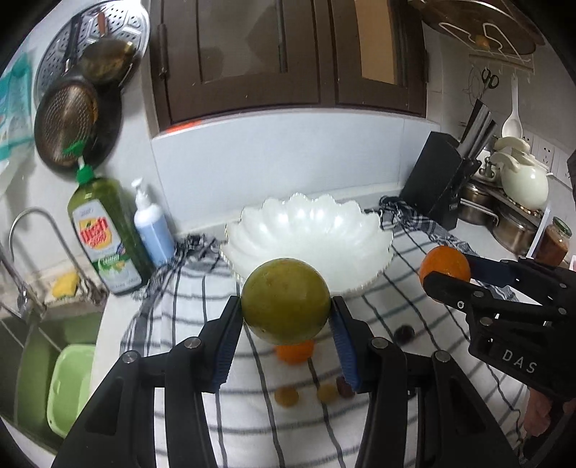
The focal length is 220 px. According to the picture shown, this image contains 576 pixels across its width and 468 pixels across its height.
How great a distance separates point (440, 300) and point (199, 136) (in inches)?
16.80

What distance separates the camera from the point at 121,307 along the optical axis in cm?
32.3

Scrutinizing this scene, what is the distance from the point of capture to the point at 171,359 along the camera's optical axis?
0.060 m

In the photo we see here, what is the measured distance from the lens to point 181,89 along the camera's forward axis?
0.336 m

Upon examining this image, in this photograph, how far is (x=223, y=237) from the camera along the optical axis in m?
0.465

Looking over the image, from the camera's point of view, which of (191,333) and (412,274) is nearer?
(191,333)

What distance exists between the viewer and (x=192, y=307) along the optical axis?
0.329 metres

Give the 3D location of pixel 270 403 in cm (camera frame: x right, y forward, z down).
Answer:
(-1.7, 20.6, 18.2)

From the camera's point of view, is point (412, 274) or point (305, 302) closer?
point (305, 302)

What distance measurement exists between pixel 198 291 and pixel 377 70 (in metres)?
0.689

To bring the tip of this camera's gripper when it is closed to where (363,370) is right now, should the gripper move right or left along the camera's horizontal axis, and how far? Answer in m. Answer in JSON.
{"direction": "right", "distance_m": 0.026}

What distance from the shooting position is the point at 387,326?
0.277 m

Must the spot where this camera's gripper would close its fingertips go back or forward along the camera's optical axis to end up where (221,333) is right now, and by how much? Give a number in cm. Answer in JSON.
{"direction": "back", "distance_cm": 5.1}

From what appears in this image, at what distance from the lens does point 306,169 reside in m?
0.465

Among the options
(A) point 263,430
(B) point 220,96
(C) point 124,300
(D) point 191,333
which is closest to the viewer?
(A) point 263,430

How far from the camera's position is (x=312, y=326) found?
0.098 meters

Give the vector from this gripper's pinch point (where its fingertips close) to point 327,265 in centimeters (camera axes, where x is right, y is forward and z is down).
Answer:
(7.4, 25.4, 0.2)

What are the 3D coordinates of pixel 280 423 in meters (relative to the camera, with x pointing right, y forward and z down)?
(-0.005, 0.185, 0.197)

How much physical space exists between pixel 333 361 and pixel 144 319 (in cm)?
29.6

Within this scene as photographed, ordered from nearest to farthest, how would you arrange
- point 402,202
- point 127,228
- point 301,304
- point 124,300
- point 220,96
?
1. point 301,304
2. point 127,228
3. point 124,300
4. point 220,96
5. point 402,202

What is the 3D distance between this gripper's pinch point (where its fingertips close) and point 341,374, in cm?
17.3

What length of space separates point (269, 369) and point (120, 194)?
35.8 cm

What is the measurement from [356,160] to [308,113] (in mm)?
168

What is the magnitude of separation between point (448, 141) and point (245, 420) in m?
0.613

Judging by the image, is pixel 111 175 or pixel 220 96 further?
pixel 220 96

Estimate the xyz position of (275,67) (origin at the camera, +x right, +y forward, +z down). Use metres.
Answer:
(-0.021, 0.376, -0.393)

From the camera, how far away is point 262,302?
0.316 feet
